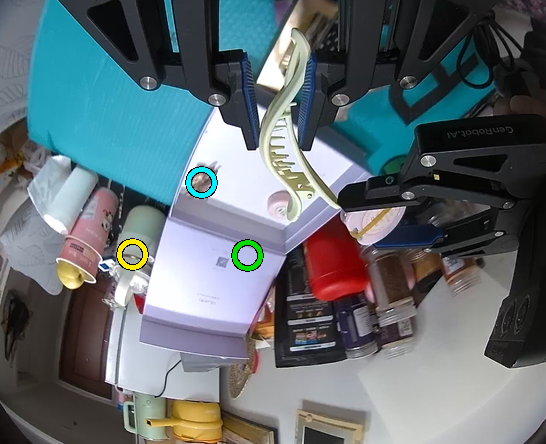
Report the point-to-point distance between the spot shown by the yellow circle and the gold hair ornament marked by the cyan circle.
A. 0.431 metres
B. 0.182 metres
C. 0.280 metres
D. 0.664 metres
B. 0.182 metres
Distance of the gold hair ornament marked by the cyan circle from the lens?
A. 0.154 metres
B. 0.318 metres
B. 0.318 metres
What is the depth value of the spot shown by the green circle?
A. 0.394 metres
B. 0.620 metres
A. 0.394 metres
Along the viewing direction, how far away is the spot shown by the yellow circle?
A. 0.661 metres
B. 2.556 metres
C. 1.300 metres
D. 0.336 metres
D. 0.336 metres
